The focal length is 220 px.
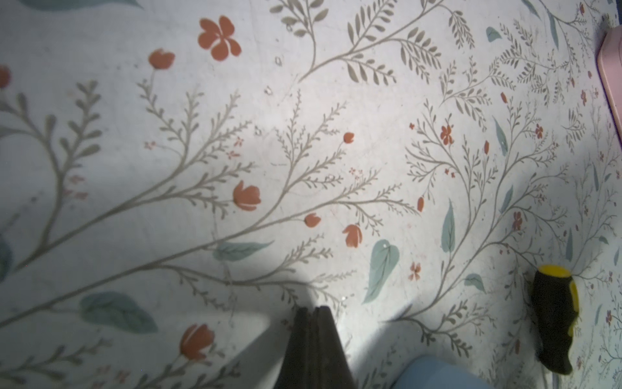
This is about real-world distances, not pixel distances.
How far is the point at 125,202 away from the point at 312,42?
0.099 meters

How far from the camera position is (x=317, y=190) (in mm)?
102

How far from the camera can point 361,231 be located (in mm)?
112

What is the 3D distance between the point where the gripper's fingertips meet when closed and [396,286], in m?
0.055

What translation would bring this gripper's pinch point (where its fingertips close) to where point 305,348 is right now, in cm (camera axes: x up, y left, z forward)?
(0.5, 0.2, -2.6)

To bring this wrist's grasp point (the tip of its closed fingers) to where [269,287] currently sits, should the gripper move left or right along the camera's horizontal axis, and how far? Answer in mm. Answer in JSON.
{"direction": "left", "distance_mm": 17}

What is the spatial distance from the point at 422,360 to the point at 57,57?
20.0 cm

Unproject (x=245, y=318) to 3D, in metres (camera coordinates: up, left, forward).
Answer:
(-0.046, 0.026, 0.087)

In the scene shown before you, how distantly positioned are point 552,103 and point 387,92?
0.722 feet

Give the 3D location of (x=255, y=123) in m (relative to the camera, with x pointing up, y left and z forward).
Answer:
(0.028, 0.023, 0.091)

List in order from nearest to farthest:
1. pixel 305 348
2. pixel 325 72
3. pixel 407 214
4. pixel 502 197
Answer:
pixel 305 348 < pixel 325 72 < pixel 407 214 < pixel 502 197

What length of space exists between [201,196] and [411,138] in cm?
11.7

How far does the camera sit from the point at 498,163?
170 mm

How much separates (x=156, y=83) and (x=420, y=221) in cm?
14.2

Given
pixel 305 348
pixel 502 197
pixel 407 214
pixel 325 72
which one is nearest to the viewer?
pixel 305 348

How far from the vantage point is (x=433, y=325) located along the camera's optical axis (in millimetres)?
132

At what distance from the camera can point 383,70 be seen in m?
0.123

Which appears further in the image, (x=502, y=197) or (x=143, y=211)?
(x=502, y=197)

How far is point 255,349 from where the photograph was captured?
88 mm

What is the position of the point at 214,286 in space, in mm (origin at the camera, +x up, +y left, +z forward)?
(-33, 36, 83)

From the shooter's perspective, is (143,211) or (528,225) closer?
(143,211)

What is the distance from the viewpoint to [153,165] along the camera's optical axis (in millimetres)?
76

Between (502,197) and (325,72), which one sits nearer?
(325,72)

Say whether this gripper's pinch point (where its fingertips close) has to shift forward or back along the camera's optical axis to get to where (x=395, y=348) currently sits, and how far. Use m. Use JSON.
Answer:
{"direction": "forward", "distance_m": 0.024}

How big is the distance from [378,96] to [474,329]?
6.28 inches

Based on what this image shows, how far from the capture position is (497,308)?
0.163 meters

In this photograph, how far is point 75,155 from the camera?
6.8 centimetres
